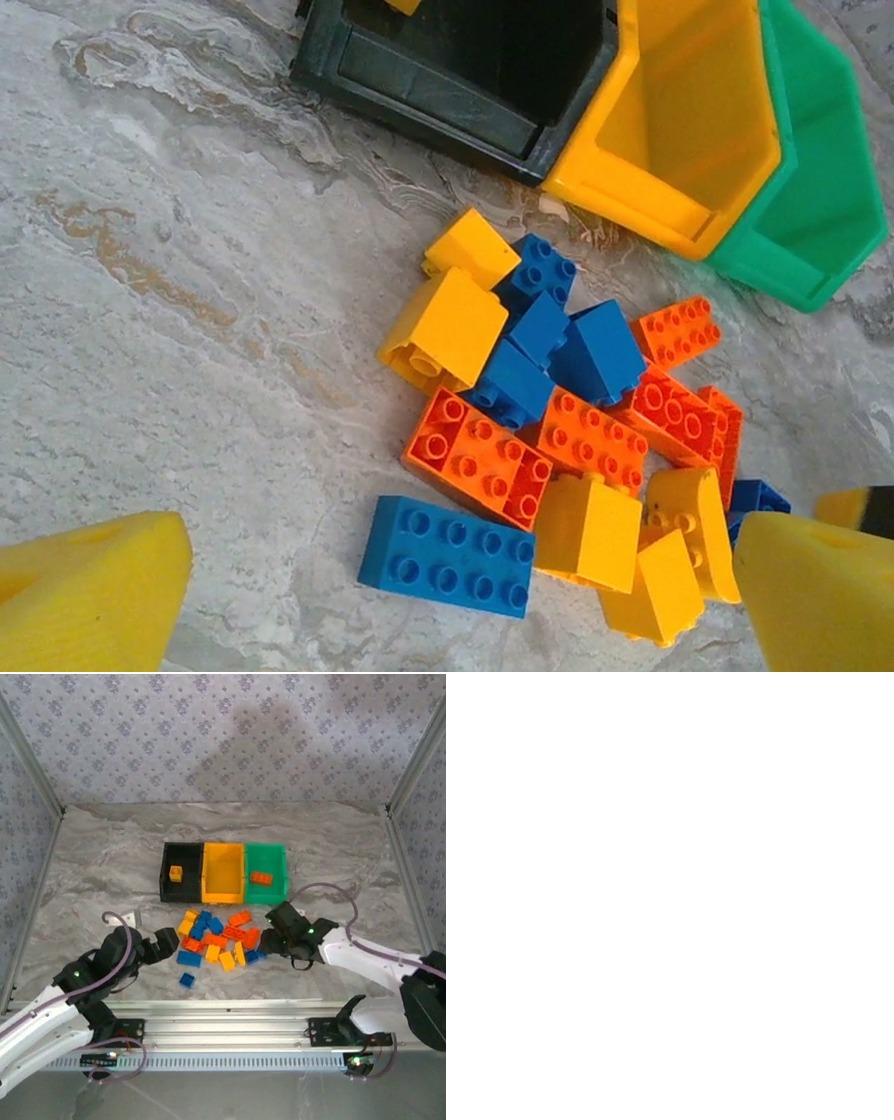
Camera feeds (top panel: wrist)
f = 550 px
Would the gripper have to move left or right to meet the black bin at pixel (420, 84)?
left
After going 20 cm forward, am I still short of the flat blue brick at pixel (447, 555)?
no
Does the robot need to move its hand up or down, as its camera sees things, to point at the black bin at pixel (420, 84)?
up
